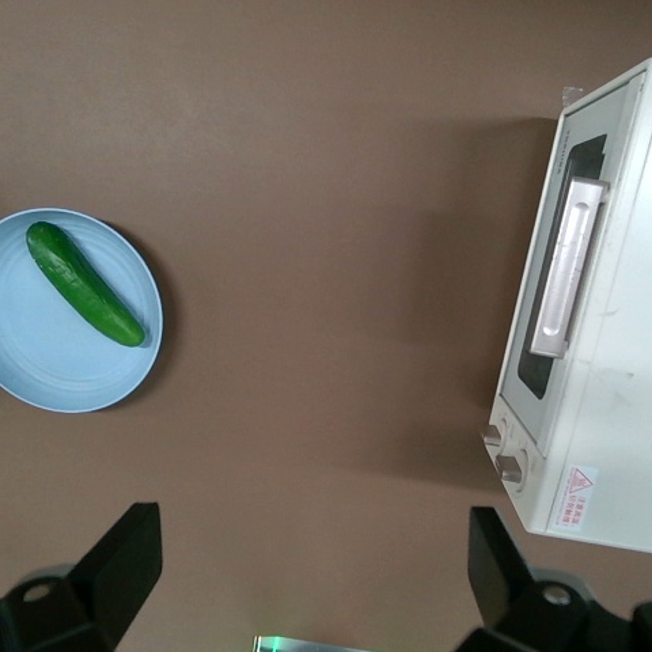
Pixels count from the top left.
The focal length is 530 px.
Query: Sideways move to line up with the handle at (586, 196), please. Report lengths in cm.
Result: Right: 17.2 cm.
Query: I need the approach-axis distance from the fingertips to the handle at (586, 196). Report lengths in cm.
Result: 23.7 cm.
